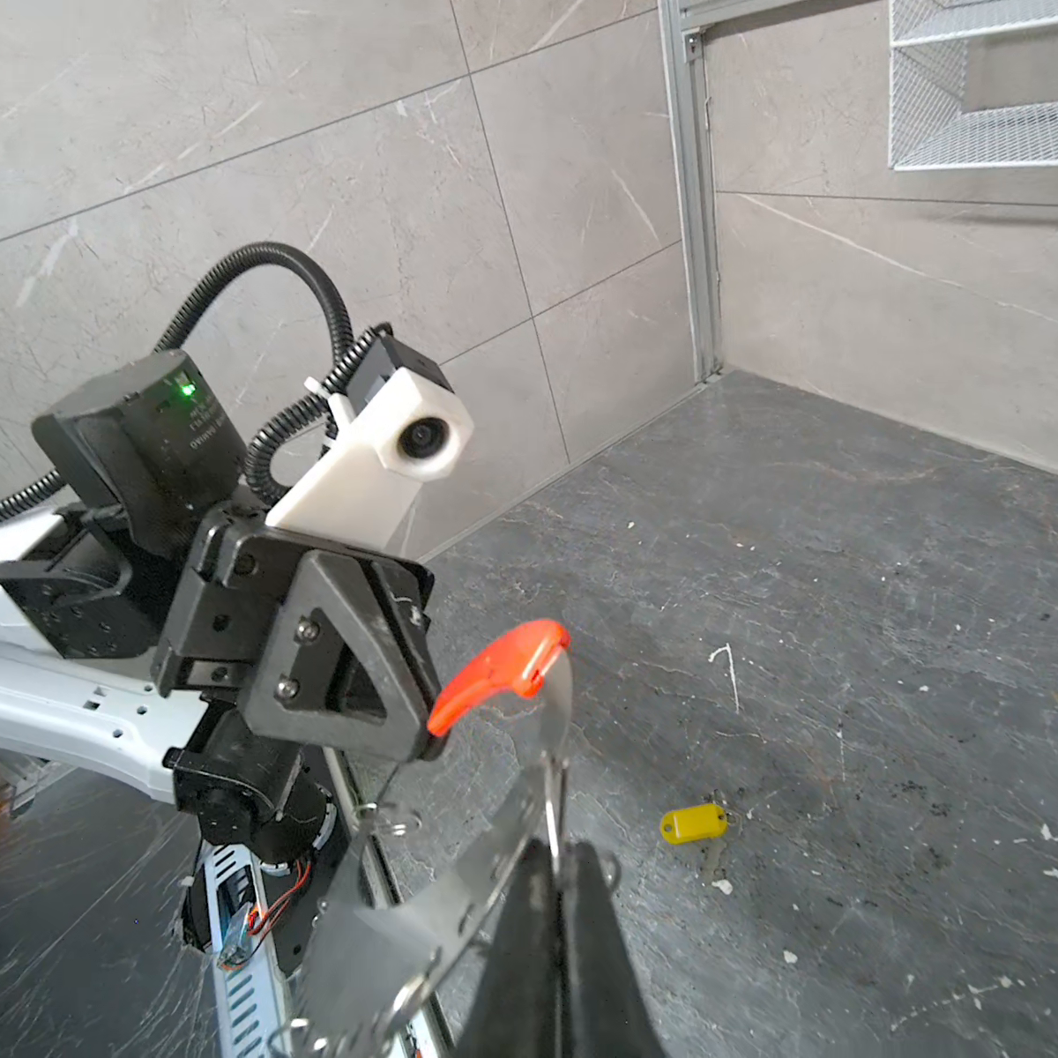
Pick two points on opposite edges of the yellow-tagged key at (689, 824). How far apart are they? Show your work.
True size ≈ 4.7 cm
Opposite edges: (661, 830), (725, 817)
Size in pixels = sqrt((725 - 661)^2 + (830 - 817)^2) = 65 px
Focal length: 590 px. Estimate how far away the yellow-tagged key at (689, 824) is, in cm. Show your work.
Depth = focal length * true size / size in pixels = 590 * 4.7 / 65 = 42.7 cm
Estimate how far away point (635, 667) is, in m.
0.551
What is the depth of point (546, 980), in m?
0.066
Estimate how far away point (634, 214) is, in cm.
82.2
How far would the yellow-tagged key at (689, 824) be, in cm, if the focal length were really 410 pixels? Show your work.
Depth = focal length * true size / size in pixels = 410 * 4.7 / 65 = 29.6 cm
